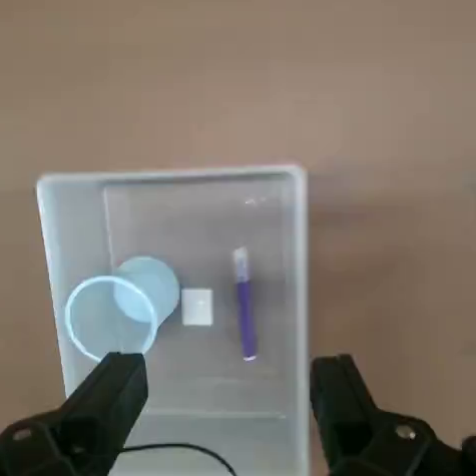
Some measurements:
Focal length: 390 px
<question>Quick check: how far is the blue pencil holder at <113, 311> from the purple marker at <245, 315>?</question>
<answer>160 mm</answer>
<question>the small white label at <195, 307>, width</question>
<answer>37 mm</answer>
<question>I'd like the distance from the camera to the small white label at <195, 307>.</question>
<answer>463 mm</answer>
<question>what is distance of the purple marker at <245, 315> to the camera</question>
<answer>458 mm</answer>
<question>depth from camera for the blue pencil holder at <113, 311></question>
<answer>470 mm</answer>
